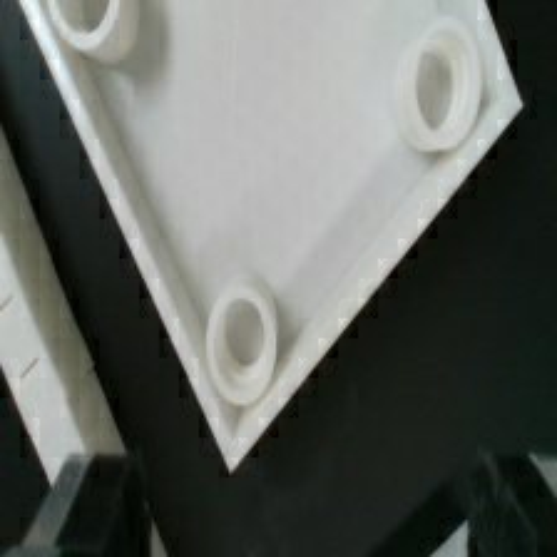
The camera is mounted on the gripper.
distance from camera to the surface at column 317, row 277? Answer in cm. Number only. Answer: 20.7
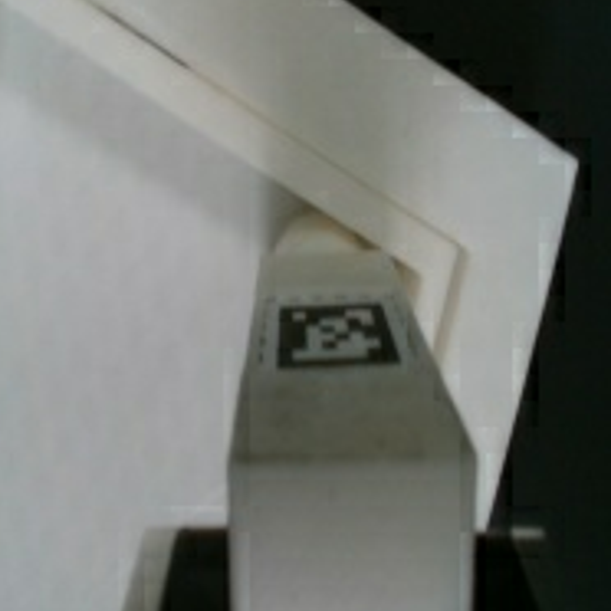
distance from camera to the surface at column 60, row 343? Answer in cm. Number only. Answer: 15.3
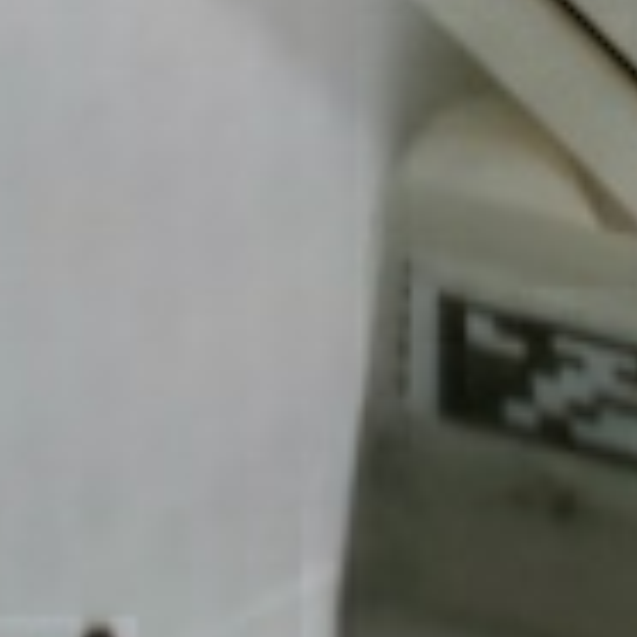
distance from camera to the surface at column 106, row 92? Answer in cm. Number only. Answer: 15.0
